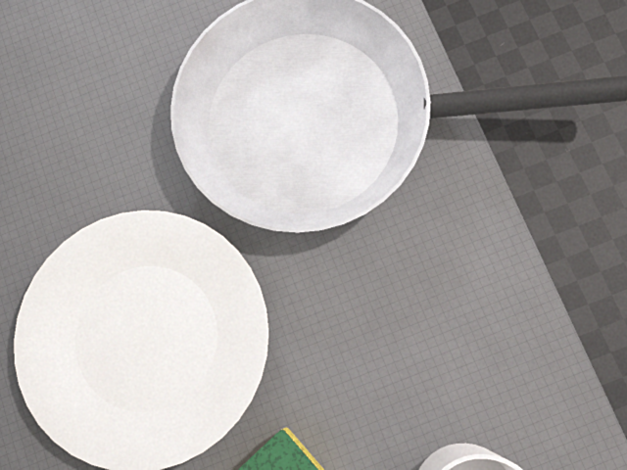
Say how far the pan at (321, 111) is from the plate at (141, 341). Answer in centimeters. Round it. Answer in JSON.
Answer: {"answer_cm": 28}
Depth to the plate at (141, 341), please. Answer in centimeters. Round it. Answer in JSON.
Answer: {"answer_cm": 65}
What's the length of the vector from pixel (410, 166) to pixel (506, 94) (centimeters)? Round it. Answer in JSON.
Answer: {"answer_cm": 10}
